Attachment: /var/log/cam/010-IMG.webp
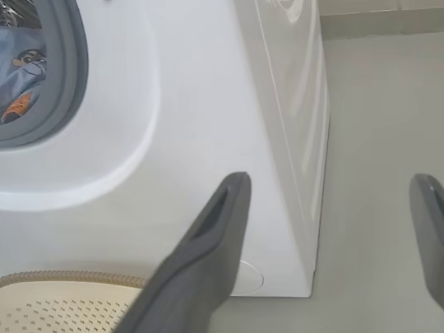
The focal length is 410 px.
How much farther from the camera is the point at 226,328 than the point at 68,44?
21.9 cm.
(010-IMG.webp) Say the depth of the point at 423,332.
48.3 cm.
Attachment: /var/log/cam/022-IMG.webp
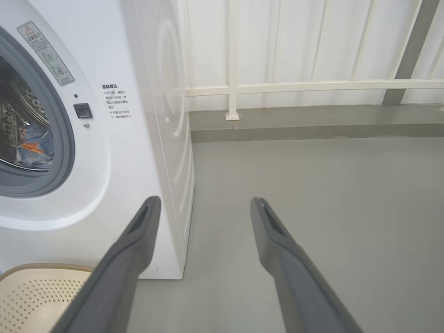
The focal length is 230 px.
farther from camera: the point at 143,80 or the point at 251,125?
The point at 251,125.
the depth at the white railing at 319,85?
122.7 cm.
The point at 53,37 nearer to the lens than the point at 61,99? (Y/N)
Y.
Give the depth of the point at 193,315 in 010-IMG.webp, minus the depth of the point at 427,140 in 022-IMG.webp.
-111.9 cm.
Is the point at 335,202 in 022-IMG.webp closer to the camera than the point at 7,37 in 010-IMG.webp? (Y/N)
N.
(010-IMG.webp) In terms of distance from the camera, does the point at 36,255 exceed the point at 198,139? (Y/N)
Y.
